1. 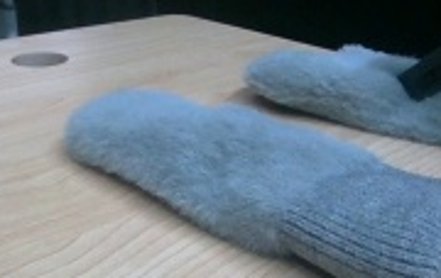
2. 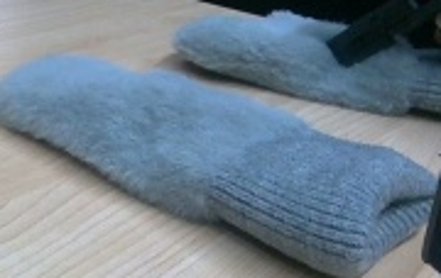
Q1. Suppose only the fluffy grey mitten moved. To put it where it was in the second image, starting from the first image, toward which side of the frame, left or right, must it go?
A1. Left

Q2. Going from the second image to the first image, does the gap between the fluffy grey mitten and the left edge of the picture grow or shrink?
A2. Grow

